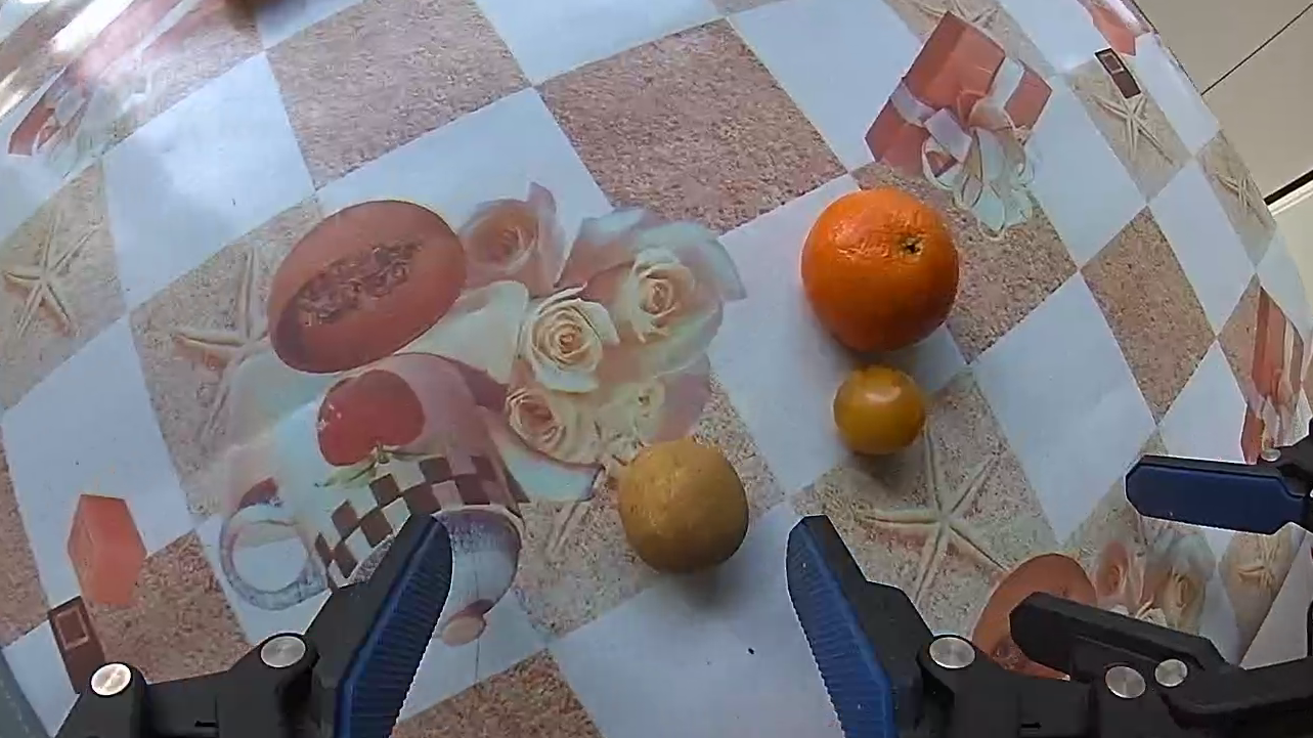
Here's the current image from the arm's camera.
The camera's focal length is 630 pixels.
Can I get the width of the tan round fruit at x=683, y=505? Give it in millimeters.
About 25 mm.

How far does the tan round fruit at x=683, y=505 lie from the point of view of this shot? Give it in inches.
Close to 4.6 in.

